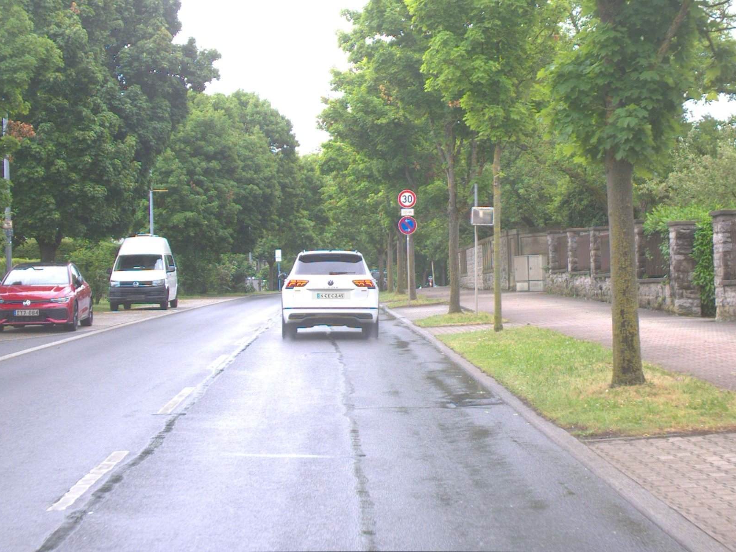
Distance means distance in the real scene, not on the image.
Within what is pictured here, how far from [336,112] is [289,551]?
154 ft

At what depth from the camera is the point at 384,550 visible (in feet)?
25.7

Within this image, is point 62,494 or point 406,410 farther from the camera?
point 406,410

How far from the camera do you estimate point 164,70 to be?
52964 millimetres

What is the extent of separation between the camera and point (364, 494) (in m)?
9.72

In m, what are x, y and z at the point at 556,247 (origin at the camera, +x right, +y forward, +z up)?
(7.42, 61.97, 1.12)

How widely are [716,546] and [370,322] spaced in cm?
2080

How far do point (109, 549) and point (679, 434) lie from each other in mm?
5607

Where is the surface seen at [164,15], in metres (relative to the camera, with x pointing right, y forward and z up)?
(-6.90, 53.55, 8.80)

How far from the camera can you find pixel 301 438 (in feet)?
41.2

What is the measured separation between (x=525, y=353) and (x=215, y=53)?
3637cm

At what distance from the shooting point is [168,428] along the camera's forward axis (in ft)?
43.6

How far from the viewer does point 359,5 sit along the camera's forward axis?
35.4m

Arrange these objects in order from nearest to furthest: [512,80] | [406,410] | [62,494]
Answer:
[62,494]
[406,410]
[512,80]

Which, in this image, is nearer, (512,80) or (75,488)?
(75,488)

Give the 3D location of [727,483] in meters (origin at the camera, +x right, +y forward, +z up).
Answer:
(2.20, 9.62, -1.26)

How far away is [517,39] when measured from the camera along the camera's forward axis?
26675 mm

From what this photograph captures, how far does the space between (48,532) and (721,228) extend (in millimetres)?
26176

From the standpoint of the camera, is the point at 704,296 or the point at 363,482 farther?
the point at 704,296

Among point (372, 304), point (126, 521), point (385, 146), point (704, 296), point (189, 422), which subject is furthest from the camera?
point (385, 146)

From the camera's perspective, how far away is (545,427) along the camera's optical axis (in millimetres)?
13122

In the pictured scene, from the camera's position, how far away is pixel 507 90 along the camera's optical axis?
26376mm

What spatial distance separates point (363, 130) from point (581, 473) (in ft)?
144
